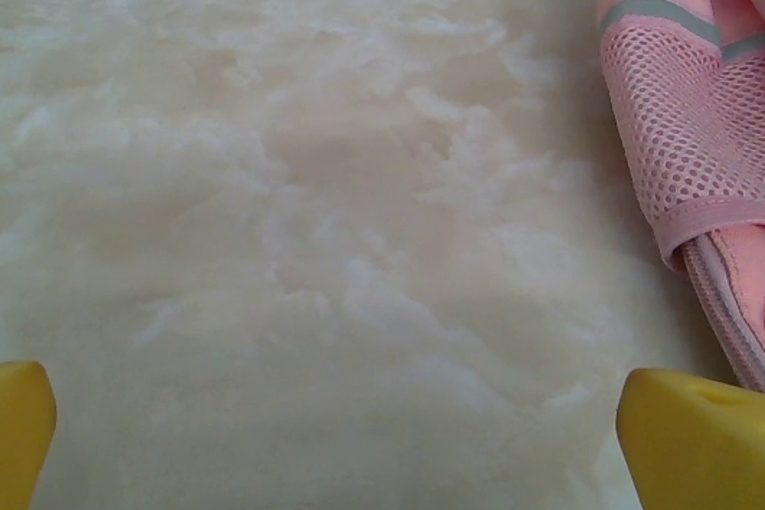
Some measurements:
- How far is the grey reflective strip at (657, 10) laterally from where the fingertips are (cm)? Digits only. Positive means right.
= 11.6
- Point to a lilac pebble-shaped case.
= no lilac pebble-shaped case in view
